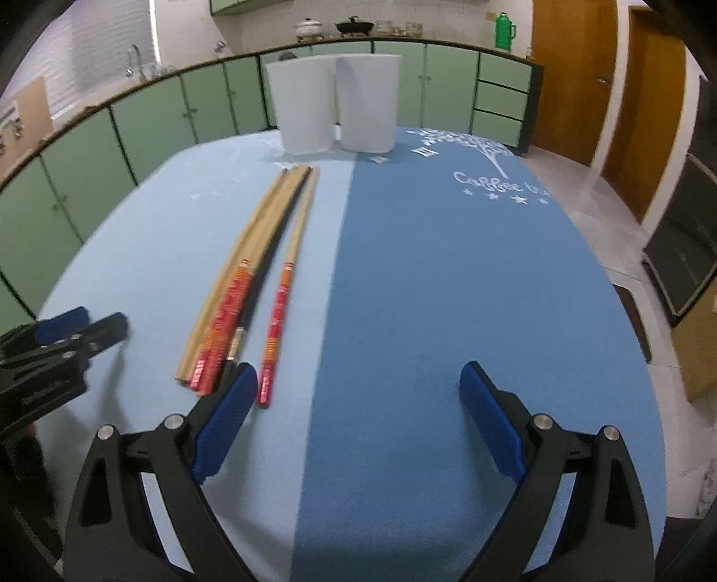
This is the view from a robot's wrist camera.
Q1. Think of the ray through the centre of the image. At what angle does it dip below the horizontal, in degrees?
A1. 50

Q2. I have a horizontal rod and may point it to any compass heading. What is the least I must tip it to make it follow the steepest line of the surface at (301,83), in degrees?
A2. 85

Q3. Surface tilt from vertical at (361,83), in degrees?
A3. 5

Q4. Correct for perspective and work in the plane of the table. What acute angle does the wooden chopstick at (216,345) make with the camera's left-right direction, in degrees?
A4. 85

